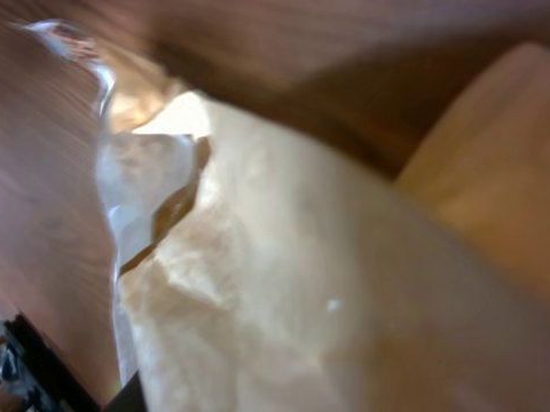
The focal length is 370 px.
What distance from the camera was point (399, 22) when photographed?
0.369ft

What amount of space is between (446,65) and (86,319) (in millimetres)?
323

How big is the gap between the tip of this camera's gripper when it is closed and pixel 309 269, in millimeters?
48

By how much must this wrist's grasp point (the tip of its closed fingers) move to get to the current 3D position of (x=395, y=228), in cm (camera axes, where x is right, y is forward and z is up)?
(4.6, 2.4, 2.7)

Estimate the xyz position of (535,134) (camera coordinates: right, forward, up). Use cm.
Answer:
(6.3, 9.6, 1.7)

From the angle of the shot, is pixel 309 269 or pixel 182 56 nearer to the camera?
pixel 309 269

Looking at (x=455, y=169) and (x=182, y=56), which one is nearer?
(x=455, y=169)

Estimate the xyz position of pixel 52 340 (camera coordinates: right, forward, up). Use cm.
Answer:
(-24.0, 37.7, -14.5)

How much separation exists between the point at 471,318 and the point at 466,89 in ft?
0.23

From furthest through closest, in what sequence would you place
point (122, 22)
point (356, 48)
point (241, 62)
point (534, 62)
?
point (122, 22) > point (241, 62) > point (356, 48) > point (534, 62)

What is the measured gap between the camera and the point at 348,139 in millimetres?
132

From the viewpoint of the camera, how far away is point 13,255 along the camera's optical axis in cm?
36.4

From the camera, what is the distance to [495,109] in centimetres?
9.9

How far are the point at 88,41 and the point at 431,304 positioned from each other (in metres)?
0.20

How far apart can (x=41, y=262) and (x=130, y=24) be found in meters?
0.26

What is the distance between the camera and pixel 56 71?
21.5cm

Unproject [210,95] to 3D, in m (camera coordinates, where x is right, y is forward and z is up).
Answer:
(-0.028, 0.158, 0.048)

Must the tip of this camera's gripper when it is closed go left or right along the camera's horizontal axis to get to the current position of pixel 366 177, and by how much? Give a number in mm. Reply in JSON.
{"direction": "right", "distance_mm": 36}

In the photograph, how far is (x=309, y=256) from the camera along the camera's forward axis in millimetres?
133

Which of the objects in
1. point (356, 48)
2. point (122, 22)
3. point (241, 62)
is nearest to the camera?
point (356, 48)

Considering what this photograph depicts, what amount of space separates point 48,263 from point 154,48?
246 millimetres

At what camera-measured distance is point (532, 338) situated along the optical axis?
115 millimetres

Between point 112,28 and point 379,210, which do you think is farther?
point 112,28

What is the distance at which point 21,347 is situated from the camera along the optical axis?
0.39 m

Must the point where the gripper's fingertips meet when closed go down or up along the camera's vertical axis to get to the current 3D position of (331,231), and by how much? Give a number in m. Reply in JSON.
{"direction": "up", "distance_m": 0.026}

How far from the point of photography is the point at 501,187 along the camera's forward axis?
10.3cm
